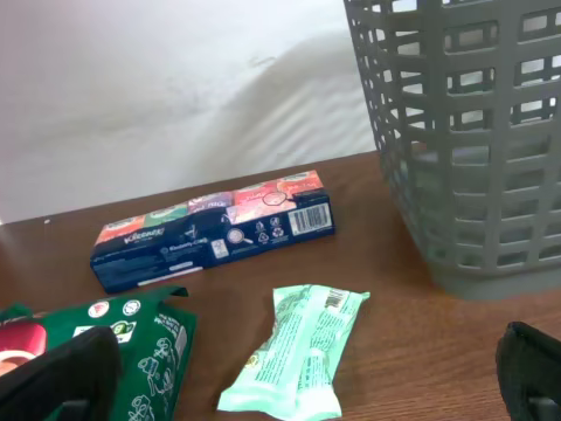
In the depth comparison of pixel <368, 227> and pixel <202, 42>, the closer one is pixel <368, 227>.
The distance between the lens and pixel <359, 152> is 61.7 cm.
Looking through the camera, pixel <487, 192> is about 23.6 cm away.
